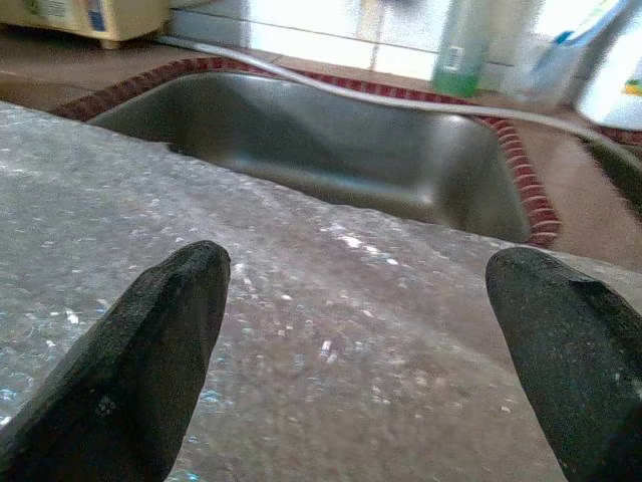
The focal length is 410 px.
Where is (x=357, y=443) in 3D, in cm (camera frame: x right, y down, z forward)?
(1.2, 6.4, 12.2)

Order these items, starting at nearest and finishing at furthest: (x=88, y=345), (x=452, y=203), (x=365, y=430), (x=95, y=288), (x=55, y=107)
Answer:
(x=88, y=345)
(x=365, y=430)
(x=95, y=288)
(x=55, y=107)
(x=452, y=203)

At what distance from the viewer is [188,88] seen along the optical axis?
0.501m

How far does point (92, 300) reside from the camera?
149 millimetres

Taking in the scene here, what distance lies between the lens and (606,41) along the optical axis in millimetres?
443

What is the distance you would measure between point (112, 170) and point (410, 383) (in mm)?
180

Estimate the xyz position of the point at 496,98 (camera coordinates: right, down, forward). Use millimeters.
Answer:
(222, -168, 502)

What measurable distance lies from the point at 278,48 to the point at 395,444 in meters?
0.564

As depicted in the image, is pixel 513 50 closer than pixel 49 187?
No

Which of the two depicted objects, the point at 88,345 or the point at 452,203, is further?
the point at 452,203

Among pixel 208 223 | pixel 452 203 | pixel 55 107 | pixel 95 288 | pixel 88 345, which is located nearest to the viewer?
pixel 88 345

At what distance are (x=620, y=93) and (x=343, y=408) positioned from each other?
1.638 ft

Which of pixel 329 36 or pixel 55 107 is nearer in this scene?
pixel 55 107

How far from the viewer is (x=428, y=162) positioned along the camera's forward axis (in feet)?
1.674

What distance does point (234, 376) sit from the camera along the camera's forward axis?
0.434 ft

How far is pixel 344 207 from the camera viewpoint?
0.720 ft

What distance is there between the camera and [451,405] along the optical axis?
0.428ft

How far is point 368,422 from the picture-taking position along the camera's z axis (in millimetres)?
126

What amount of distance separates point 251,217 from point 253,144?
391mm

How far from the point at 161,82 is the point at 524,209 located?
40.2cm

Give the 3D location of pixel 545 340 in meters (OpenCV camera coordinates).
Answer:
(0.045, 0.021, 0.080)

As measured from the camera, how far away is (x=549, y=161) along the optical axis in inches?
14.61

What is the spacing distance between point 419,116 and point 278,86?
0.182 metres
